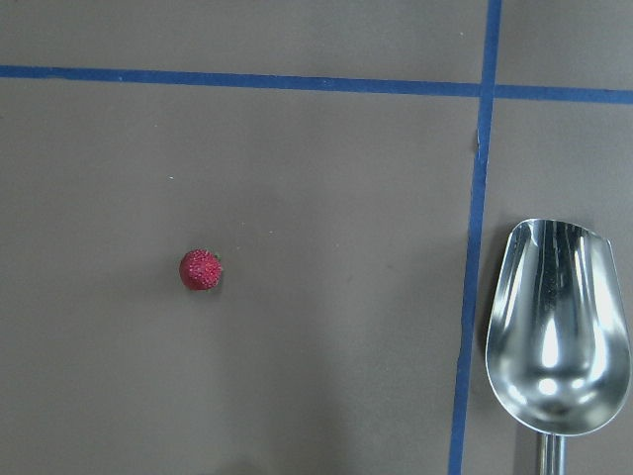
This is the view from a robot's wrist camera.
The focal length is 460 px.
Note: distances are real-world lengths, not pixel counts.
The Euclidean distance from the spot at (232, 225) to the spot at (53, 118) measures 6.8 in.
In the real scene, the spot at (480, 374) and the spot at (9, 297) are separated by 15.3 in, point to point.
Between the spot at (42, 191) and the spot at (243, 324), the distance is 7.8 in.
